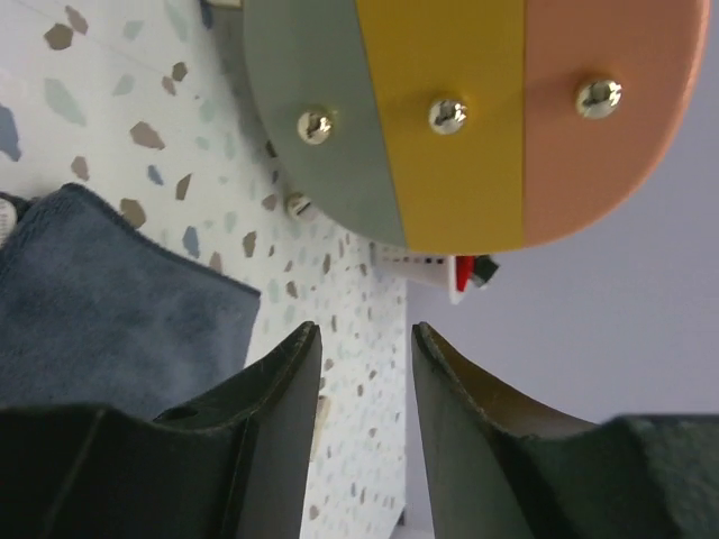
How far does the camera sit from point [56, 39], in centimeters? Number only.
17.3
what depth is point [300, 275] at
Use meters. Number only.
0.372
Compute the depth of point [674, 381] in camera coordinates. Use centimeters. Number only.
59.9
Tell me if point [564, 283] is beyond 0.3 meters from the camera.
Yes
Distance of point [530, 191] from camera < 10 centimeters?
No
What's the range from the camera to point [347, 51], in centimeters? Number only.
23.0
